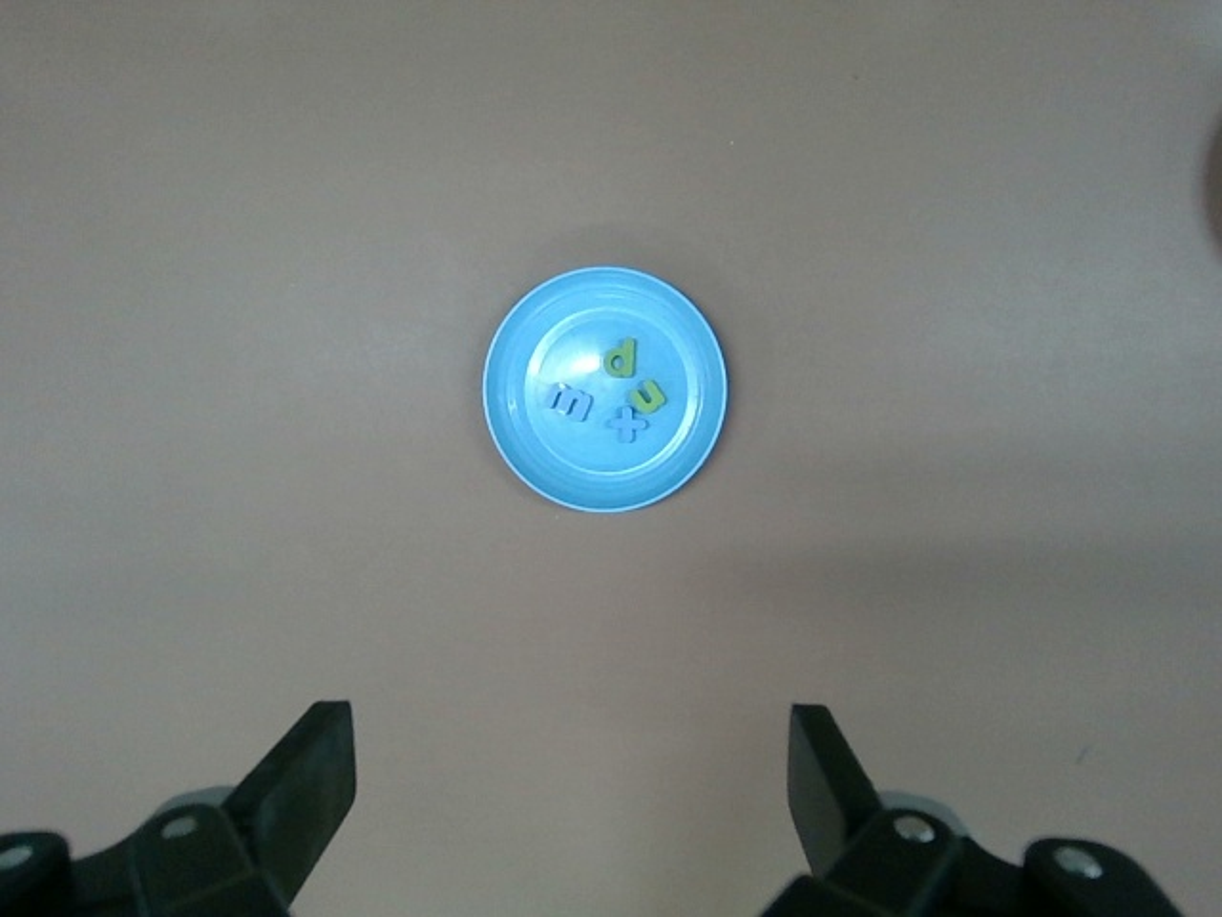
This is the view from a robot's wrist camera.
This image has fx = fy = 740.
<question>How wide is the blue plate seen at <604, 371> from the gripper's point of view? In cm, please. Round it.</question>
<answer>20 centimeters</answer>
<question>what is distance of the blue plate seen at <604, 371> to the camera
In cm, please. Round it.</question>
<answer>62 centimeters</answer>
